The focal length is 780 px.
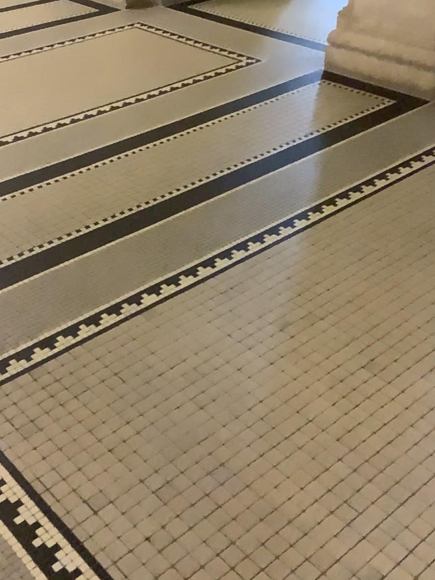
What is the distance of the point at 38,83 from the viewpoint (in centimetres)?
421

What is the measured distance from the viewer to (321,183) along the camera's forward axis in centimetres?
316

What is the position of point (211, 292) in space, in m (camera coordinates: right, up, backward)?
(-0.02, -0.01, -2.52)

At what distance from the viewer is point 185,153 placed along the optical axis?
3.42m

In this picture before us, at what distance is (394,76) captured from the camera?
3.98 m

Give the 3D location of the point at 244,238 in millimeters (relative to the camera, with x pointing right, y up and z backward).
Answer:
(95, 187, -2796)

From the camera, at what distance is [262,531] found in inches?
69.5

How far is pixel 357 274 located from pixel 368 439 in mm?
745

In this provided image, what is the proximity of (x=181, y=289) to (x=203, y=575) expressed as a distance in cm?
105

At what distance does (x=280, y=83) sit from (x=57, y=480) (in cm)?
283

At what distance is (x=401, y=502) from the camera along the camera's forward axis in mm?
1829

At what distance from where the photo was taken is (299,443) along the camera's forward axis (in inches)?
77.9

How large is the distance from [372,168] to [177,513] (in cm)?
192

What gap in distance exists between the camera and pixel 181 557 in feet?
5.61

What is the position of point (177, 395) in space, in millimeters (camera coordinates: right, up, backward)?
(-106, -282, -2128)

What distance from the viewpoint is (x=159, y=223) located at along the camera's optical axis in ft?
9.52
